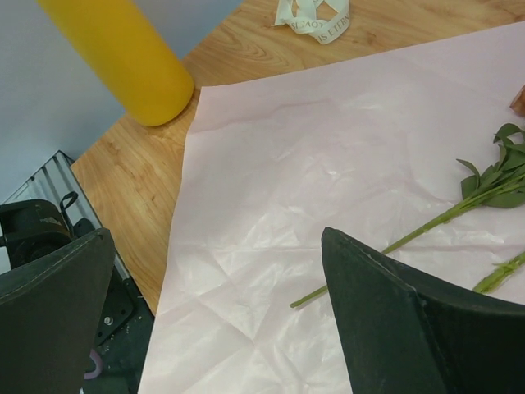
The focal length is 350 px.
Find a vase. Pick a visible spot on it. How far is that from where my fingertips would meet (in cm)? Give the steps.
Where the fingertips would meet: at (203, 237), depth ≈ 14.9 cm
Vase: at (120, 57), depth ≈ 48.6 cm
Forward = object depth - fingertip depth = 48.6 - 14.9 = 33.7 cm
Right of the fingertips ≈ -13.0 cm
Down from the fingertips ≈ -20.8 cm
Distance = √(forward² + right² + down²) = √(33.7² + (-13.0)² + (-20.8)²) = 41.7 cm
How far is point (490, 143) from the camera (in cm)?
35.0
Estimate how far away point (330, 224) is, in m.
0.38
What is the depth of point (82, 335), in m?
0.12
